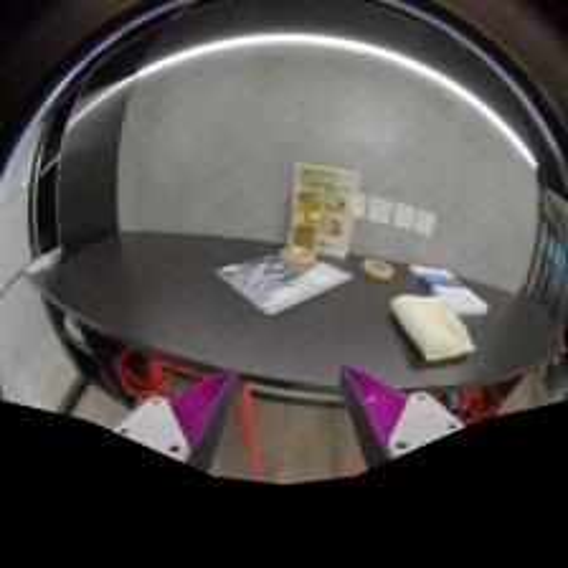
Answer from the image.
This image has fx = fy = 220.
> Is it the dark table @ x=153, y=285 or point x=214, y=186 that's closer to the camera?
the dark table @ x=153, y=285
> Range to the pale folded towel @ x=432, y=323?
0.389 meters
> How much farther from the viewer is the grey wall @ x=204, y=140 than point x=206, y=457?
0.620 meters
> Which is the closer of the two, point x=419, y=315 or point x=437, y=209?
point x=419, y=315
